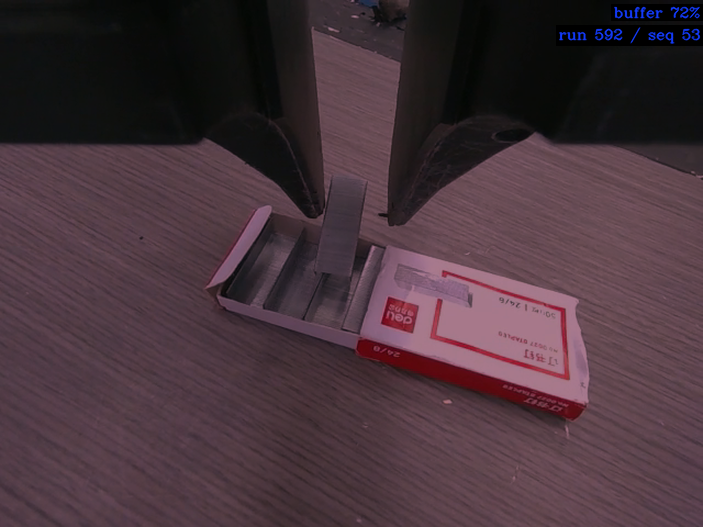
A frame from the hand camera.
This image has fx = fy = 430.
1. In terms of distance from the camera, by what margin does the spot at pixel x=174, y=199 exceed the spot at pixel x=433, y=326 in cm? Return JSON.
{"result_cm": 3.5}
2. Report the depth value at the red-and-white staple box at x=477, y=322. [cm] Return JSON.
{"result_cm": 13.3}
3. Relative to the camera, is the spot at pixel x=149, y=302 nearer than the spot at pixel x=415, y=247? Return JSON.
{"result": true}
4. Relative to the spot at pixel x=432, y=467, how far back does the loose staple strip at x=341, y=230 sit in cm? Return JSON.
{"result_cm": 2.7}
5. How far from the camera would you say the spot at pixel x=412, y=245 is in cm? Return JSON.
{"result_cm": 16.6}
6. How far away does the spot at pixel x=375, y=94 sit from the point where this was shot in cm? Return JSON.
{"result_cm": 23.2}
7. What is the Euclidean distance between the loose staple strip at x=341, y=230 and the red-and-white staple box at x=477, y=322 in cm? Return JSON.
{"result_cm": 5.2}
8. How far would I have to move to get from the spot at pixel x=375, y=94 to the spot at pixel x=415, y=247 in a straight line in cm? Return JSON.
{"result_cm": 10.9}
